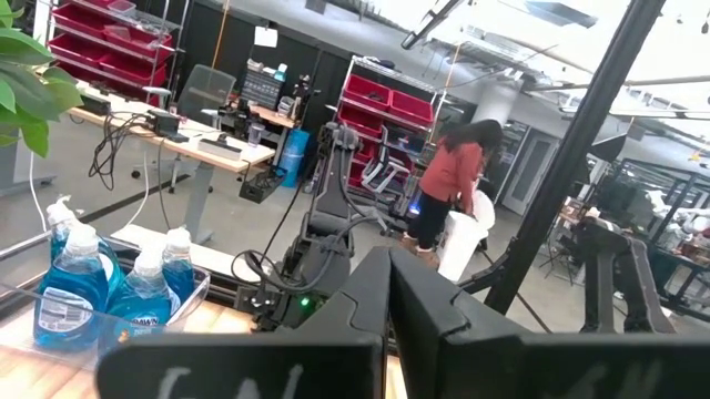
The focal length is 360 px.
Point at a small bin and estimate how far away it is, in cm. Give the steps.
Location: (366, 92)
Opposite edges: (346, 84), (390, 101)
Span in pixels = √((390 − 346)² + (101 − 84)²) = 47 px
Physical span ≈ 55.6 cm
Depth = focal length × physical span / span in pixels = 360 × 55.6 / 47 = 425.9 cm
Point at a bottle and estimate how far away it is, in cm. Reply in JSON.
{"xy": [74, 284], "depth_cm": 43.6}
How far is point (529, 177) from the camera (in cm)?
492.9
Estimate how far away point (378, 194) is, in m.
4.19
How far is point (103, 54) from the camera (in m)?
3.89
